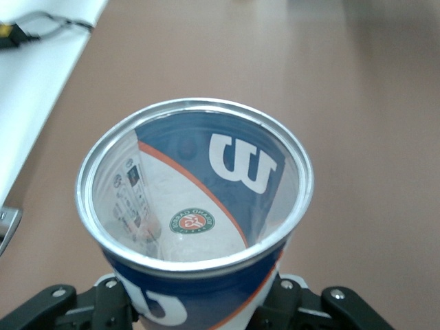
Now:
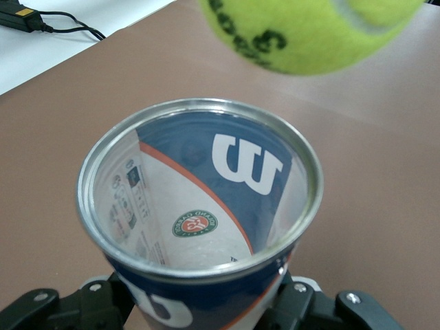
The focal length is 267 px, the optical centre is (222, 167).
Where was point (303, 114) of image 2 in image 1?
[316, 35]
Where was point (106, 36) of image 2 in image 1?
[94, 23]
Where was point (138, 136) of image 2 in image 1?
moved
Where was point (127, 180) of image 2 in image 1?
moved
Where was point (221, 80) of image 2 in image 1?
[226, 28]
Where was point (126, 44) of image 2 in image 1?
[117, 25]
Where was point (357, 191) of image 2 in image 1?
[389, 92]
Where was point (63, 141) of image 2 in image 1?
hidden
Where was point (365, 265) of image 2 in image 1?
[415, 152]
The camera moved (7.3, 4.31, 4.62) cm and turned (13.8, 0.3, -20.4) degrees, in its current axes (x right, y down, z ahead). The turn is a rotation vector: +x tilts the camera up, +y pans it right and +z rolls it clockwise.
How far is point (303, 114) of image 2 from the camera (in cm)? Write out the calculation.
In image 1: (316, 35)
Lens distortion: small
Corrected for the turn = (316, 35) rotated by (-13.8, -0.3, 20.4) degrees = (335, 143)
Disparity in x = 335 - 303 = 32 px
Pixels from centre = 335 - 222 = 113 px
Depth = (focal length * move right - pixels from centre * move ahead) / disparity = (267 * 7.3 - 113 * 4.62) / 32 = (1949.1 - 522.06) / 32 = 1427.04 / 32 = 44.6 cm
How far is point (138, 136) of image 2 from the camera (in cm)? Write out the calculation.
In image 1: it moved, so can't triangulate
Estimated depth ≈ 12.9 cm
